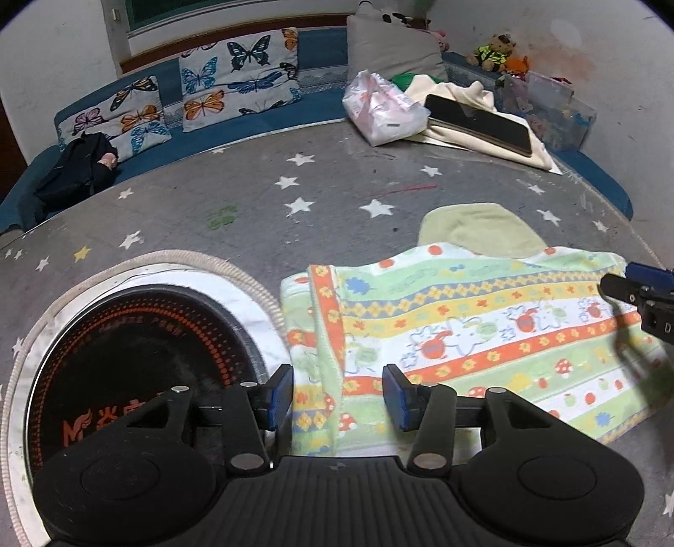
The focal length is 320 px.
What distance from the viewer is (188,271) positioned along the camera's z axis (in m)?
0.24

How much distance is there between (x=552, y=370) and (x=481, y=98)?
1.383ft

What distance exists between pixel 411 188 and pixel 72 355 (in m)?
0.36

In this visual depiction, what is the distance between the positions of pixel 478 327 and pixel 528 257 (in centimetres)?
9.4

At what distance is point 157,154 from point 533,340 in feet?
4.73

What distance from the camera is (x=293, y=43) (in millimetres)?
1206

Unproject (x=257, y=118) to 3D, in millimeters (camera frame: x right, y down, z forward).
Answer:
(-369, -805, 1229)

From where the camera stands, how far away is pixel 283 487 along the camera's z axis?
0.172 feet

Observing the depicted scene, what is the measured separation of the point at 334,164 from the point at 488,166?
19.3cm

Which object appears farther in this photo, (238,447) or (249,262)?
(249,262)

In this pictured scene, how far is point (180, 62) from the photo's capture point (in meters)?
1.07

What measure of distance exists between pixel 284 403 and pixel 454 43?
91.73 inches

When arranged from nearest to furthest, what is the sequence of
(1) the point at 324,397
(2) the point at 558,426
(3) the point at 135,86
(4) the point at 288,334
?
(2) the point at 558,426 < (1) the point at 324,397 < (4) the point at 288,334 < (3) the point at 135,86

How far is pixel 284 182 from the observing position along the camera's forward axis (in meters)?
0.31

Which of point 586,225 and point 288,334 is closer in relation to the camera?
point 288,334

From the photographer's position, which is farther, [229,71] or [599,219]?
[229,71]

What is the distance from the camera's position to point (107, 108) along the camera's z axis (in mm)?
1012

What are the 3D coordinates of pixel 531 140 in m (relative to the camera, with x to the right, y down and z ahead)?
(0.282, -0.227, 0.353)

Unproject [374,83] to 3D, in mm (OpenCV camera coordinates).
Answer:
(46, -271, 332)

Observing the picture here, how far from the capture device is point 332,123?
1.328ft

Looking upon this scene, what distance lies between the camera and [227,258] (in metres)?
0.24

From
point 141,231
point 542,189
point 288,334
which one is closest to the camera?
point 288,334

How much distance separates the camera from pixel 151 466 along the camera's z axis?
5.0cm
